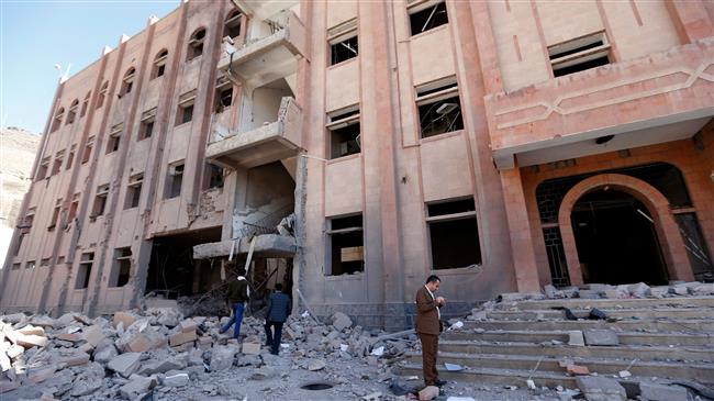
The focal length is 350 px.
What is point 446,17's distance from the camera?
12891 millimetres

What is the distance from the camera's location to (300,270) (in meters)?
11.2

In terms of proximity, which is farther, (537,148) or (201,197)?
(201,197)

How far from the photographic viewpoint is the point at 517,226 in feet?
27.4

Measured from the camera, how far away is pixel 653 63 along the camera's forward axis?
22.5 ft

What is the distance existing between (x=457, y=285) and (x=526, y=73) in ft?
19.8

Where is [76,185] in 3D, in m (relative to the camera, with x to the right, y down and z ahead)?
(-16.63, -0.91, 20.44)

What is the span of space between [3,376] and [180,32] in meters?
18.5

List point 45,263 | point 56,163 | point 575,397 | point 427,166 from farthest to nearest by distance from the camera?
point 56,163 → point 45,263 → point 427,166 → point 575,397

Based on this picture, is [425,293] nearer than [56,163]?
Yes

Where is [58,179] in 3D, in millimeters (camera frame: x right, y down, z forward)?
(-18963, -1327, 21938)

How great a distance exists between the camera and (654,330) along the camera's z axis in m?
5.30

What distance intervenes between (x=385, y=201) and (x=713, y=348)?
23.5 ft

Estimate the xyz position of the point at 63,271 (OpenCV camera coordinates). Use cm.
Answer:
(-1530, 372, 1797)

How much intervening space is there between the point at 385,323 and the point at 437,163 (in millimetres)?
4770

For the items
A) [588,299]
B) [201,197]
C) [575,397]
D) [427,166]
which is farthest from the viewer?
[201,197]

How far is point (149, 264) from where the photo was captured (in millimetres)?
16266

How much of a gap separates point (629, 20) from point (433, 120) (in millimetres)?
6085

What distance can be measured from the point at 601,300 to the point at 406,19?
1045cm

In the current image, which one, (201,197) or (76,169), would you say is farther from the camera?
(76,169)

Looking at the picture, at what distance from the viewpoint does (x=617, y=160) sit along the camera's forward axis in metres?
8.76

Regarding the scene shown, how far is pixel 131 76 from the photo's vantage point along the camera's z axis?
69.8 ft

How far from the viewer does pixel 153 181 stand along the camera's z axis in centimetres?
1633
